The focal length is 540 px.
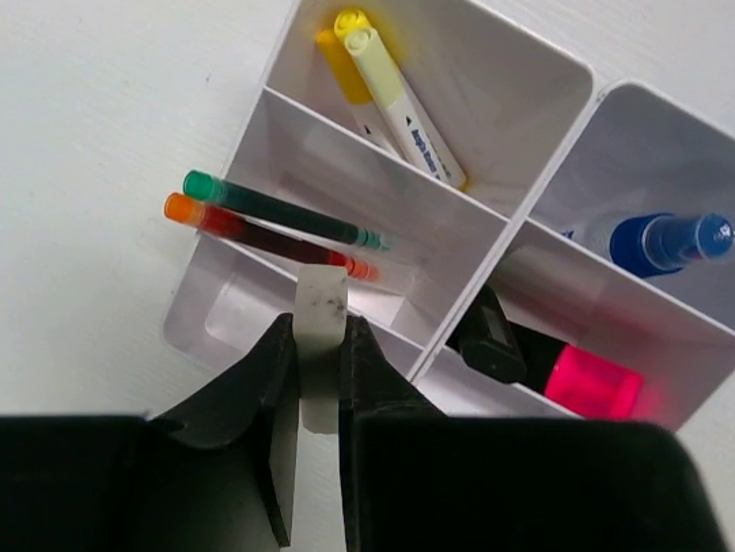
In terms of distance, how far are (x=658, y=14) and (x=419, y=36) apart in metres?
0.211

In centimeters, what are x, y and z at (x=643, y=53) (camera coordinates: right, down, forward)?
(16.1, -13.0, 31.4)

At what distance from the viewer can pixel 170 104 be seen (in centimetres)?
28.1

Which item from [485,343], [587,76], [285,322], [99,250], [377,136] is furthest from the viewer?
[99,250]

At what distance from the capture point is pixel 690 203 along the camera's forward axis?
0.197 metres

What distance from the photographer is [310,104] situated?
8.86 inches

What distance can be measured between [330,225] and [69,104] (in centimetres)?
16.8

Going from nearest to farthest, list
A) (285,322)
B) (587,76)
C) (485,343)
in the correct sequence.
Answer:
(285,322) < (587,76) < (485,343)

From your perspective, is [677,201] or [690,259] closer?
[690,259]

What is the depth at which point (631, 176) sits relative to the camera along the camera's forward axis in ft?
0.668

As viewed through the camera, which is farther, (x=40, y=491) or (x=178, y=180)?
(x=178, y=180)

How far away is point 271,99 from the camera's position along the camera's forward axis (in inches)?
6.98

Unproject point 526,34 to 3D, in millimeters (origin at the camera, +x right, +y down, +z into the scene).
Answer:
(48, -73, 161)

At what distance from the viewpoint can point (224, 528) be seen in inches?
2.35

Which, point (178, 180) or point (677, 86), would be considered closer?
point (178, 180)

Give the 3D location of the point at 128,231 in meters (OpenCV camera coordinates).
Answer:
(-0.127, -0.023, 0.275)

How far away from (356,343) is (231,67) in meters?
0.223

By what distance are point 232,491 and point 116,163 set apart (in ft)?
0.861

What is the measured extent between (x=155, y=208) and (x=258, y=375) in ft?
0.689

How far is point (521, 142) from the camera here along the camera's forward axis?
20.5cm

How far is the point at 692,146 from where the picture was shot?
176 millimetres

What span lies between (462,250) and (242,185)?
93 millimetres

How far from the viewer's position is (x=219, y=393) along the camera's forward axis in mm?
89
